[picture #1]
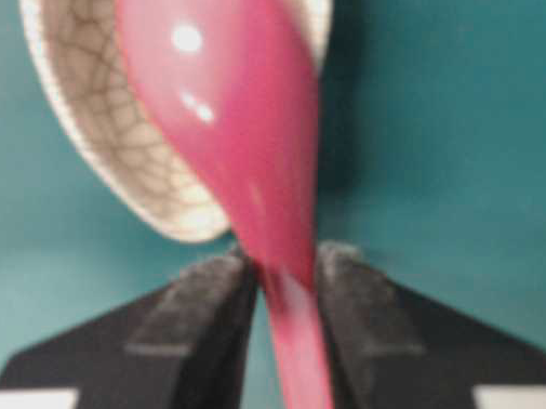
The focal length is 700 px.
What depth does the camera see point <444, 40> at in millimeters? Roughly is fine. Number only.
189
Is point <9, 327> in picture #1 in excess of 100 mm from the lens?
Yes
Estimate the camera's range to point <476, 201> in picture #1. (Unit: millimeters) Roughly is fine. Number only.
198
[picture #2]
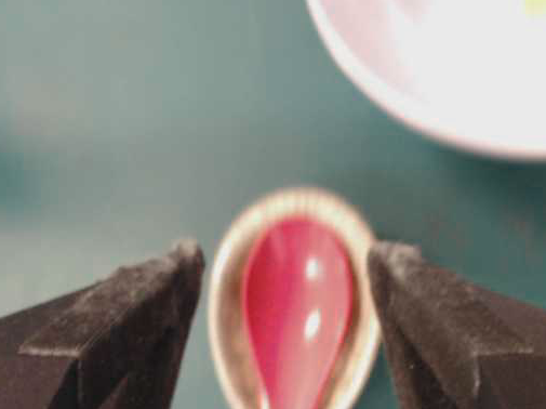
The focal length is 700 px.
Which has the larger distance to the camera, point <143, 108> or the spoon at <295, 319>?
point <143, 108>
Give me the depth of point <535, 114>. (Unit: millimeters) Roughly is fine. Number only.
255
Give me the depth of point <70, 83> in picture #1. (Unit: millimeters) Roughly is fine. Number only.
155
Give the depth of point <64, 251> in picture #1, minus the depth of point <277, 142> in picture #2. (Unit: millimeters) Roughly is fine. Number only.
-114
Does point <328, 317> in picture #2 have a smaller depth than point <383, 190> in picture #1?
No
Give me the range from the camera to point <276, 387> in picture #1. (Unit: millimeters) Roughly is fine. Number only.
196
